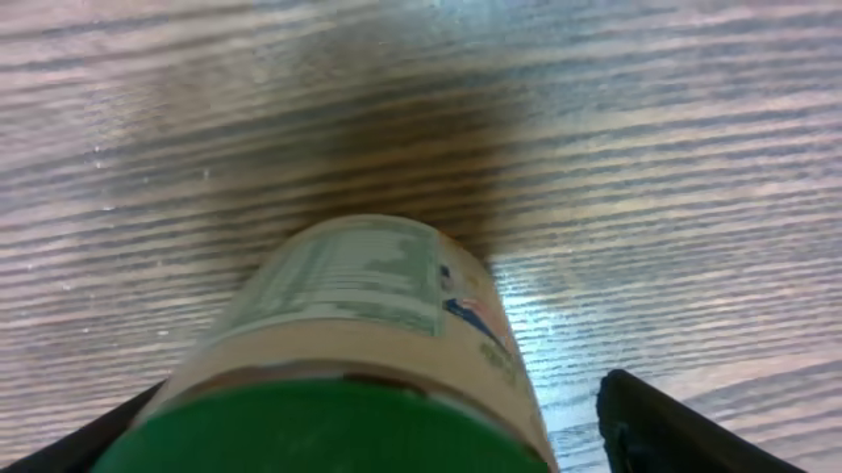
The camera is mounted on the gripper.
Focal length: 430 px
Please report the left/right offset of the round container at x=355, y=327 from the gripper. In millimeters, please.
8 mm left
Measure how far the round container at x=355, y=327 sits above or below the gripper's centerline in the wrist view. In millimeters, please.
34 mm up
